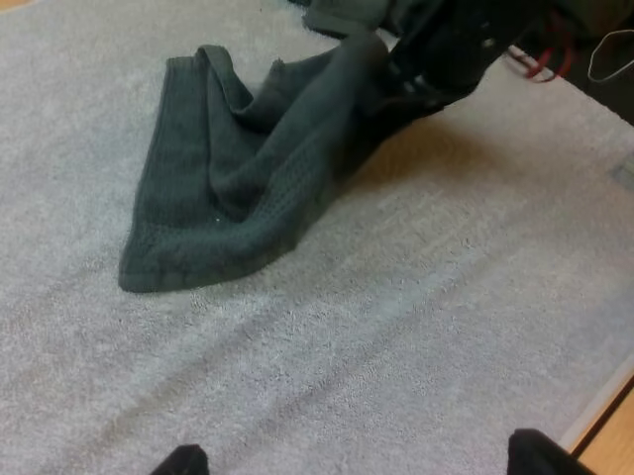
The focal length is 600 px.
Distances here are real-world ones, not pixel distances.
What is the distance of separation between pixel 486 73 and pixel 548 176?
0.150 metres

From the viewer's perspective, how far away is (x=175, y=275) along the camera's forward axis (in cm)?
43.9

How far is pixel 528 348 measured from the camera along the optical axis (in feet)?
1.488

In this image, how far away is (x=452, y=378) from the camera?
0.429 meters

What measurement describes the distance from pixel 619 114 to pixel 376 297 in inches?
15.00

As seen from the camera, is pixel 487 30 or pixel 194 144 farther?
pixel 194 144

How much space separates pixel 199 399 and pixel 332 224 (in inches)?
6.97

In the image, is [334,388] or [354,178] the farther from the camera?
[354,178]

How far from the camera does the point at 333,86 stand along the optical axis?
44.5 centimetres

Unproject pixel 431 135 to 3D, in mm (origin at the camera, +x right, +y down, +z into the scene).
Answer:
(97, -107, 575)

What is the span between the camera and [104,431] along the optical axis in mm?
370

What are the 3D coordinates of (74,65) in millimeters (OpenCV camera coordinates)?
(-230, -165, 550)

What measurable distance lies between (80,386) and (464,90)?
0.324m

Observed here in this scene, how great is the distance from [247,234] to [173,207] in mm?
62

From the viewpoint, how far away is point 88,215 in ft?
1.508

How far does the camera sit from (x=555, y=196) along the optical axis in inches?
21.78

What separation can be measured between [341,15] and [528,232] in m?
0.310

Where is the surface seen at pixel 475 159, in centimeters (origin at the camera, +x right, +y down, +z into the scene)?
(13.6, -8.2, 56.5)

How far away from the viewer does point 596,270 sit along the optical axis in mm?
509

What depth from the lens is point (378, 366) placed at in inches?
16.73

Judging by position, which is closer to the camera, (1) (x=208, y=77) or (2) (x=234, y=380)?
(2) (x=234, y=380)
